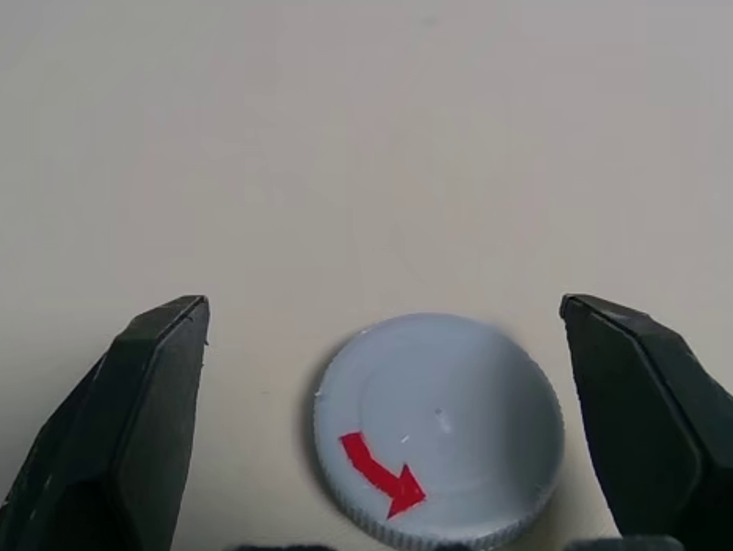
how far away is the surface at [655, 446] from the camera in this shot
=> 0.089 metres.
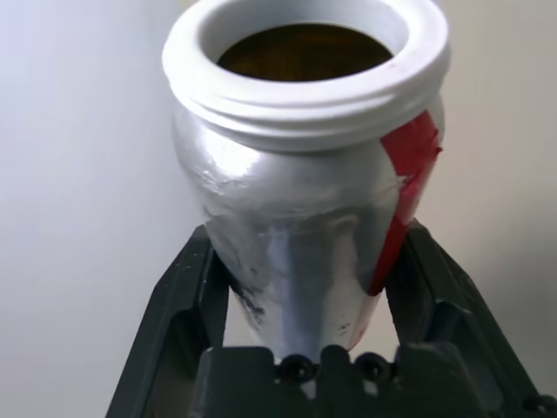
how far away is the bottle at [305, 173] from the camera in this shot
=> 0.056 metres.
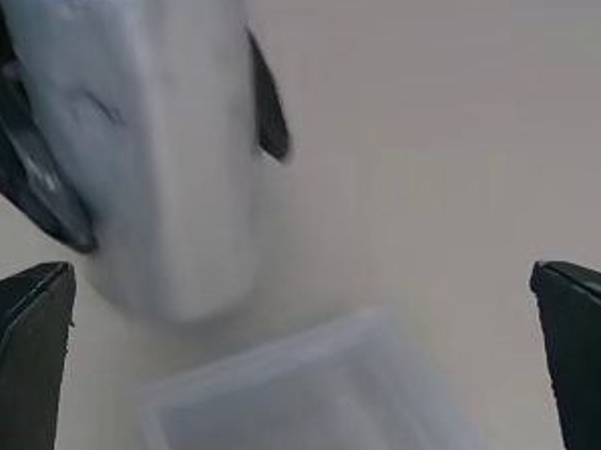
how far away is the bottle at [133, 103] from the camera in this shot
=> 0.176 metres.
